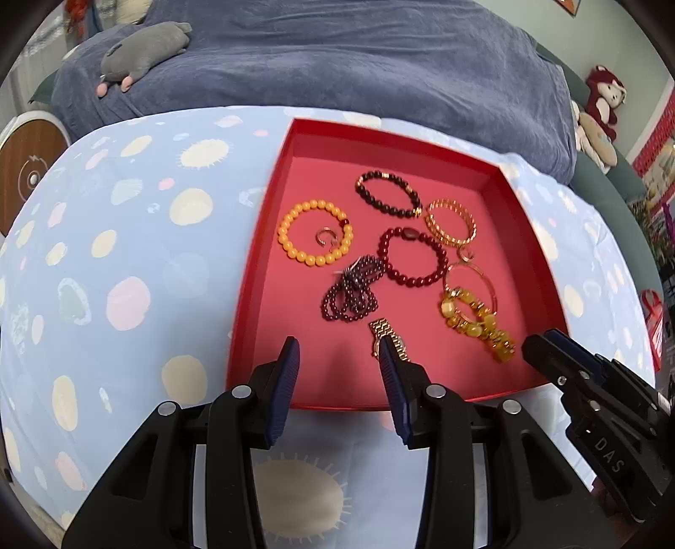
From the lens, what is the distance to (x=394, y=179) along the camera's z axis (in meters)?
0.26

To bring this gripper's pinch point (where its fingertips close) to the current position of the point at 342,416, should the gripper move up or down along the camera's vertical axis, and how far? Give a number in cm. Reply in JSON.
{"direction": "down", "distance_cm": 5.4}

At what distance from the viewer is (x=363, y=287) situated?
0.18m

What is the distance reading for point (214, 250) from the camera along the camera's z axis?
0.19 metres

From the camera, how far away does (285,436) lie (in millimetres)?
133

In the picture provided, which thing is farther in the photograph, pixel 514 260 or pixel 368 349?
pixel 514 260

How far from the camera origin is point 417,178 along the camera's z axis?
27.4cm

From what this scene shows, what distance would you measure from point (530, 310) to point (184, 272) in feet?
0.99

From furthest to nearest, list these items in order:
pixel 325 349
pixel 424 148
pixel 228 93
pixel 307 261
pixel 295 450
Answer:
pixel 228 93, pixel 424 148, pixel 307 261, pixel 325 349, pixel 295 450

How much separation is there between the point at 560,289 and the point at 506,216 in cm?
12.2

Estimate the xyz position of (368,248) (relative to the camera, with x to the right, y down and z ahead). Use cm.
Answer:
(2.4, -2.2, 21.2)

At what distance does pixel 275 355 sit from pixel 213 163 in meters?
0.22

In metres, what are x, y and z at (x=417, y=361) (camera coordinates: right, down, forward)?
(0.056, 0.061, 0.170)

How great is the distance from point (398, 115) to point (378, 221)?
25.43 inches

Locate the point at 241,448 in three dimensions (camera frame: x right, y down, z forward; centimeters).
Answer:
(-2.5, 4.5, 5.3)

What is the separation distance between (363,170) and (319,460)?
0.27 meters

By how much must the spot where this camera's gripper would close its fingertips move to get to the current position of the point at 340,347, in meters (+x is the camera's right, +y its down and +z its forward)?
(0.002, 0.014, 0.037)

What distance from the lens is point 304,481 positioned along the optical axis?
120mm

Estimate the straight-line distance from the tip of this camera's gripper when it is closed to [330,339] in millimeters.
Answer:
40

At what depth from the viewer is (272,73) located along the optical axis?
1.879ft

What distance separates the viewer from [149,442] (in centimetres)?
4.9

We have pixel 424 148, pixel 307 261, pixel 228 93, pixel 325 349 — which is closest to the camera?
pixel 325 349

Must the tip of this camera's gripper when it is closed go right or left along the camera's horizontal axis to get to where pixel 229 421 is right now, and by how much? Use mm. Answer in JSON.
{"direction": "left", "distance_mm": 31}

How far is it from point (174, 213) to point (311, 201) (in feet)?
0.43

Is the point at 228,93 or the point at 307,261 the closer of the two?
the point at 307,261

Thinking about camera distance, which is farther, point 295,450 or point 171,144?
point 171,144

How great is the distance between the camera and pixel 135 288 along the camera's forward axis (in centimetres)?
16.1
